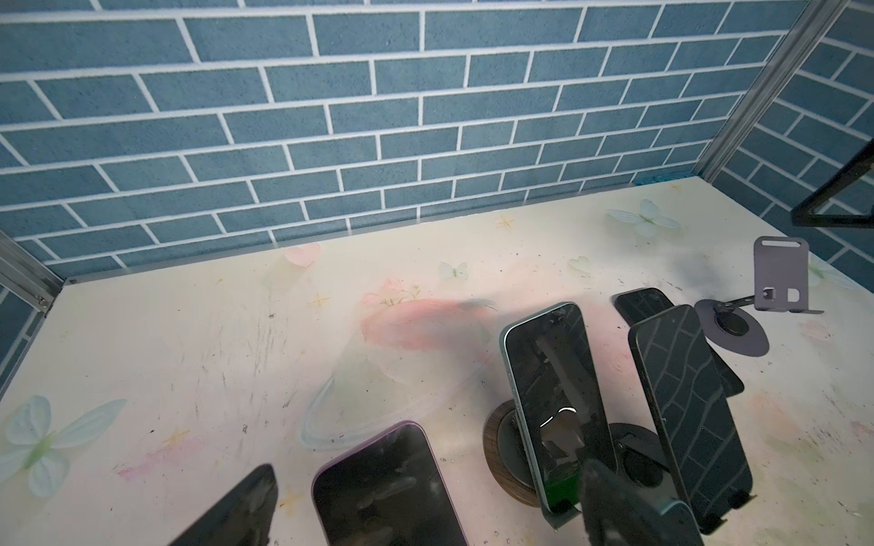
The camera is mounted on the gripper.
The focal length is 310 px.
The end effector points straight at the phone at 380,497 after shifting 24 mm left and 89 mm down.
From the lens, the phone at 380,497 is about 178 mm away.
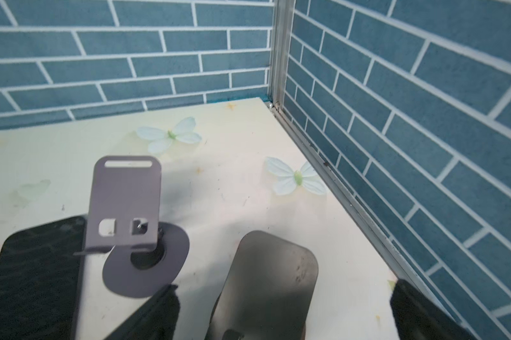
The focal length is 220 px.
The end effector points straight at the black phone at 26,318 after shifting 227 mm left and 112 mm down.
From the lens, the black phone at 26,318 is about 194 mm away.
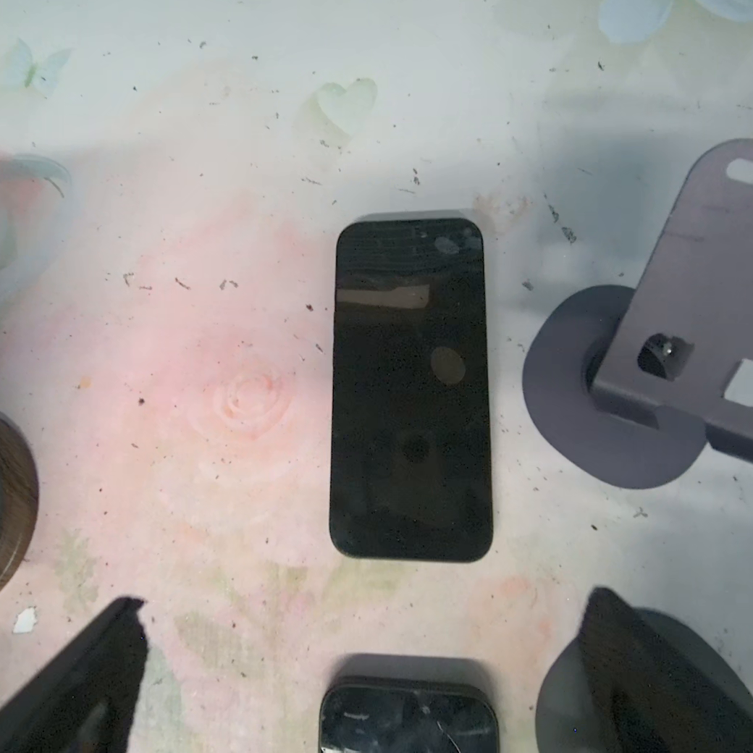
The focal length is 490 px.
The end effector points straight at the dark phone at 374,714 after shifting 9 mm right and 129 mm down.
From the lens, the black phone at 413,443 is about 222 mm away.
